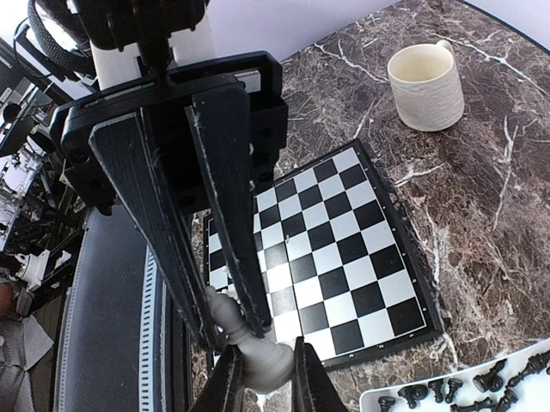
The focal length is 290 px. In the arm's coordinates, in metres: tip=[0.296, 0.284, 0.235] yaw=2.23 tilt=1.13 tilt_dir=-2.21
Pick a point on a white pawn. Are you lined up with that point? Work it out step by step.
White pawn: at (268, 360)
Going straight down, the gripper lands at: (268, 355)
Offset right in the picture ≈ 0.004 m
Offset up in the picture ≈ -0.003 m
Picture right, in the arm's axes = (cos(yaw), sin(yaw)) = (cos(2.23), sin(2.23)) = (-0.612, 0.790)
Picture up, in the arm's axes = (-sin(yaw), cos(yaw)) = (-0.790, -0.612)
Move = offset right × picture right + offset up × picture up = 0.004 × (-0.612, 0.790) + (-0.003) × (-0.790, -0.612) = (0.000, 0.005) m
Goal = tip + move = (0.296, 0.284) + (0.000, 0.005) = (0.296, 0.289) m
Length of the move = √(0.000² + 0.005²) = 0.005 m
Lined up (within 0.02 m)? 0.005 < 0.02, so yes
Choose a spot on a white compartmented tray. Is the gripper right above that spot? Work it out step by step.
White compartmented tray: at (468, 394)
Going straight down, the gripper lands at: (268, 355)
Offset right in the picture ≈ 0.086 m
Offset up in the picture ≈ -0.045 m
Picture right, in the arm's axes = (cos(yaw), sin(yaw)) = (cos(2.23), sin(2.23)) = (-0.612, 0.790)
Picture up, in the arm's axes = (-sin(yaw), cos(yaw)) = (-0.790, -0.612)
Move = offset right × picture right + offset up × picture up = 0.086 × (-0.612, 0.790) + (-0.045) × (-0.790, -0.612) = (-0.017, 0.095) m
Goal = tip + move = (0.296, 0.284) + (-0.017, 0.095) = (0.279, 0.379) m
Length of the move = √((-0.017)² + 0.095²) = 0.097 m
Lined up (within 0.02 m)? 0.097 ≥ 0.02, so no
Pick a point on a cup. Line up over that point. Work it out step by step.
Cup: at (421, 111)
Going straight down, the gripper lands at: (268, 355)
Offset right in the picture ≈ 0.125 m
Offset up in the picture ≈ 0.275 m
Picture right, in the arm's axes = (cos(yaw), sin(yaw)) = (cos(2.23), sin(2.23)) = (-0.612, 0.790)
Picture up, in the arm's axes = (-sin(yaw), cos(yaw)) = (-0.790, -0.612)
Move = offset right × picture right + offset up × picture up = 0.125 × (-0.612, 0.790) + 0.275 × (-0.790, -0.612) = (-0.294, -0.070) m
Goal = tip + move = (0.296, 0.284) + (-0.294, -0.070) = (0.002, 0.214) m
Length of the move = √((-0.294)² + (-0.070)²) = 0.302 m
Lined up already (within 0.02 m)? 0.302 ≥ 0.02, so no
